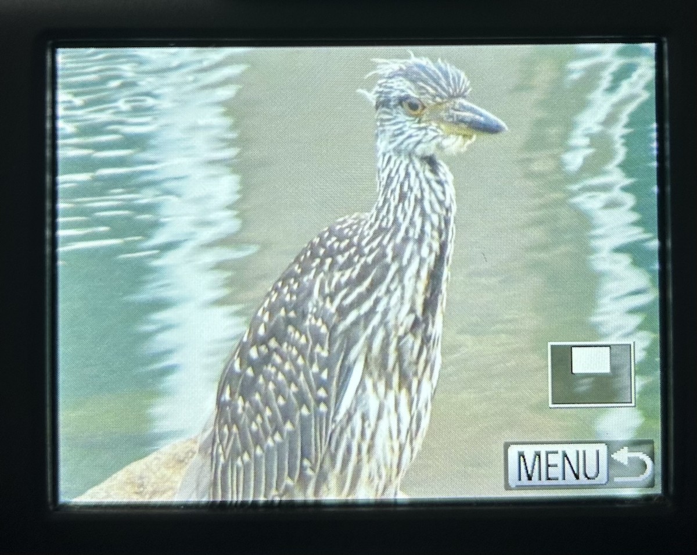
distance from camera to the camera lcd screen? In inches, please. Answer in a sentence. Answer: Seen from the camera, the camera lcd screen lies at a depth of 4 in.
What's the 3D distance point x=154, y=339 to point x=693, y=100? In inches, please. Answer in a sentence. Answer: The vector from point x=154, y=339 to point x=693, y=100 has a length of 2 in.
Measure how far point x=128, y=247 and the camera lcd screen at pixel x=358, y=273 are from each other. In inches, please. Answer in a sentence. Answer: A straight line from point x=128, y=247 to the camera lcd screen at pixel x=358, y=273 would be 1 in long.
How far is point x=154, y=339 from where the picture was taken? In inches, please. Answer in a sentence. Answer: Along the camera's viewing axis, point x=154, y=339 is 4 in out.
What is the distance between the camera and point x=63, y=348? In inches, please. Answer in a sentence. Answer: The scene depth at point x=63, y=348 is 4 in.
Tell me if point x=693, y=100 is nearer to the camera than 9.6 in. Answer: Yes
